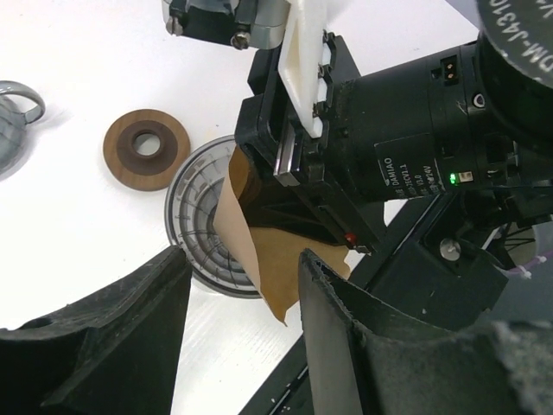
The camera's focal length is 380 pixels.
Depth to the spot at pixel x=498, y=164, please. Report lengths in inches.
5.4
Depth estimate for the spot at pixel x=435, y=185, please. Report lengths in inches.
6.0
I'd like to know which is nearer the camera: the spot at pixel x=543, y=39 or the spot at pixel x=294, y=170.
spot at pixel x=543, y=39
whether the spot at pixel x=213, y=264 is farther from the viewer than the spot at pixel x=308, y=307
yes
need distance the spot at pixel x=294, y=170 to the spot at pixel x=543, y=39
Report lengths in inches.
3.0
